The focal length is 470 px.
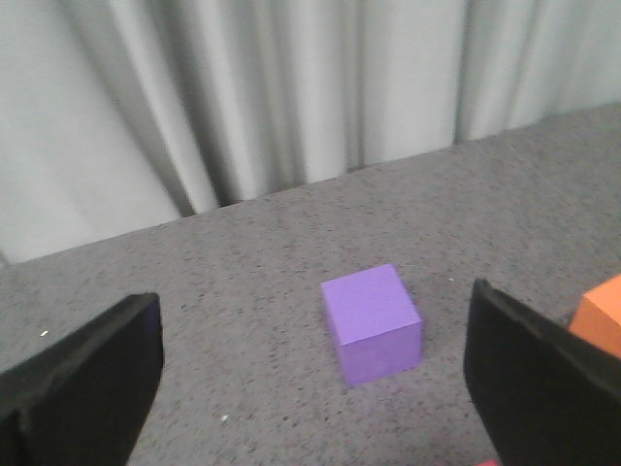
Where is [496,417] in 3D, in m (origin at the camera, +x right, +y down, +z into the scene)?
(0.036, 0.040, 0.093)

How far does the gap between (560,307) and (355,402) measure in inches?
7.57

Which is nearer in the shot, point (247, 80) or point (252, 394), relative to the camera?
point (252, 394)

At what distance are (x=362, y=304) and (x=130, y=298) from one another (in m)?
0.281

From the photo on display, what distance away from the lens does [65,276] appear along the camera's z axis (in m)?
0.516

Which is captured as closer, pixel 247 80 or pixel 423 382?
pixel 423 382

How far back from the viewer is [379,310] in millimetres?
357

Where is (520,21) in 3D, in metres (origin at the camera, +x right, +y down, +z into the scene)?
(0.225, -0.204, 0.517)

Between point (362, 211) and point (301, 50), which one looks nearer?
point (301, 50)

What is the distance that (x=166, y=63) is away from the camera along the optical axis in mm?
470

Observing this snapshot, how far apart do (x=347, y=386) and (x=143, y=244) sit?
29.0 centimetres

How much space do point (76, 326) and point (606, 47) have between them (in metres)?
0.693

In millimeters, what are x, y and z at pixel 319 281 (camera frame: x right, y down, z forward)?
(8, 68, 463)

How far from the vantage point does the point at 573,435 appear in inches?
2.84

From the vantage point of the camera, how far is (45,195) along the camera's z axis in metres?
0.509

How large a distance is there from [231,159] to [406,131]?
0.215 meters

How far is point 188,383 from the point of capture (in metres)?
0.401

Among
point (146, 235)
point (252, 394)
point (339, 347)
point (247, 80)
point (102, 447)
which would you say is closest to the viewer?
point (102, 447)

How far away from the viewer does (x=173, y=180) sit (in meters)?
0.560

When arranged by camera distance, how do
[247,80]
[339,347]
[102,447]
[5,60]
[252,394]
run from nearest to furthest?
[102,447]
[339,347]
[252,394]
[5,60]
[247,80]

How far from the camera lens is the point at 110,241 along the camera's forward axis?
550 millimetres

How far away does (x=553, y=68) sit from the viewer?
0.576 m

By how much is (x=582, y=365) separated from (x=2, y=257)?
61.1 centimetres
